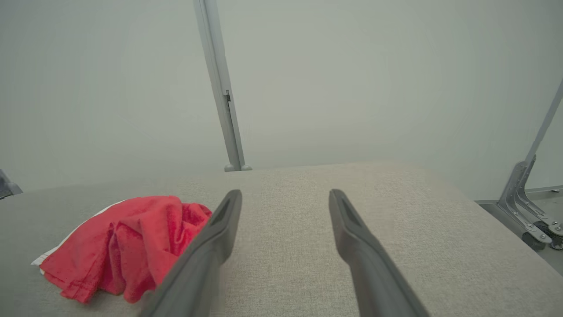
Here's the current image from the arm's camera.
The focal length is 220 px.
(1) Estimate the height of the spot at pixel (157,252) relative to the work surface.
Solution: Approx. 8.7 cm.
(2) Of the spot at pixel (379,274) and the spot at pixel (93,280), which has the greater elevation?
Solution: The spot at pixel (379,274).
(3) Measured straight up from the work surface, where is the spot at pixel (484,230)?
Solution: Approx. 0.0 cm.
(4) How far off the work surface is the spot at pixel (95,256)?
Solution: Approx. 3.7 cm.
